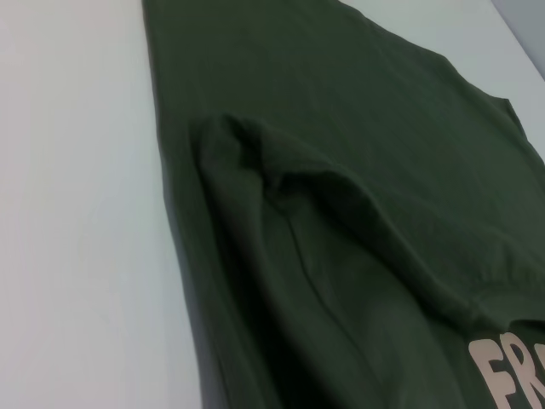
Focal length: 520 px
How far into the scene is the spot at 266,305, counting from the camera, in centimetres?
21.9 cm
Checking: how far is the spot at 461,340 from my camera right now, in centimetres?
30.1 cm
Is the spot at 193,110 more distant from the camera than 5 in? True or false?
true
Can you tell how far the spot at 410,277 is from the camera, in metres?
0.296 m
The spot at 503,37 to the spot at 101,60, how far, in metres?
0.895 m
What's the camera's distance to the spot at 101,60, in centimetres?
24.8 cm
